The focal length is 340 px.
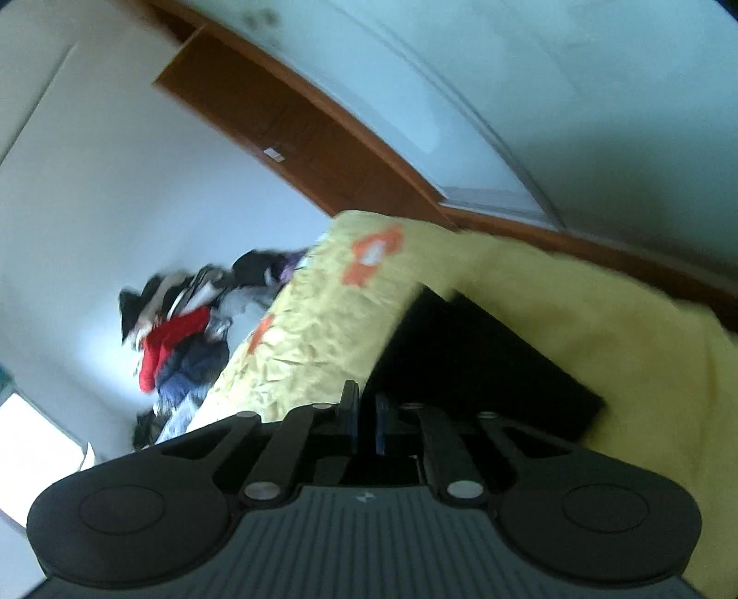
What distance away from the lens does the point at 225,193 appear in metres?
2.195

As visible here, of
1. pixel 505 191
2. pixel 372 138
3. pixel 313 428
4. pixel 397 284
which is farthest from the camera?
pixel 372 138

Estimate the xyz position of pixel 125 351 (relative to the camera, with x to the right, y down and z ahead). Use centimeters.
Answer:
(-203.2, 36.5, 237.8)

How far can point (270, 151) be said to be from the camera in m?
2.131

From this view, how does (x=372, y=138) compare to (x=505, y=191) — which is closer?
(x=505, y=191)

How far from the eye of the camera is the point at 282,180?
225.3cm

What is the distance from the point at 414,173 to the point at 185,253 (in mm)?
1799

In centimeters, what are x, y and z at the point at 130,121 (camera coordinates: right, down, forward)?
(-174.9, -138.5, 183.4)

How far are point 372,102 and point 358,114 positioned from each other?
0.807ft

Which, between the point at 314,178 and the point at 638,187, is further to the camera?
the point at 314,178

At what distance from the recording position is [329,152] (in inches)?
87.04

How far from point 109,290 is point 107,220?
561 millimetres

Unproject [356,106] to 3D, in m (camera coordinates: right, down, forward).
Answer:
(-0.036, -0.735, 1.103)

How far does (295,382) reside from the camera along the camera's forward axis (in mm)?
300

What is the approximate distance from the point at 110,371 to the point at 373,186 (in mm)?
2710

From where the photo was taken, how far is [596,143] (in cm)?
37.1

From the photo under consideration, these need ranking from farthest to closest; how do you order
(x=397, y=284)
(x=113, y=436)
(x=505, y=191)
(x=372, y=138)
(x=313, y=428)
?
(x=113, y=436) > (x=372, y=138) > (x=505, y=191) > (x=397, y=284) > (x=313, y=428)

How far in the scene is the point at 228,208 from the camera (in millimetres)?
2232

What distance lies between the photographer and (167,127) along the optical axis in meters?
1.935

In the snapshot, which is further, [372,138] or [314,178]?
[314,178]

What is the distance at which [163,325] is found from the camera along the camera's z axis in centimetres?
183.2

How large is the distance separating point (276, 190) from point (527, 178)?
1971 millimetres

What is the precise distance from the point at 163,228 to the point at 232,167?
2.228ft
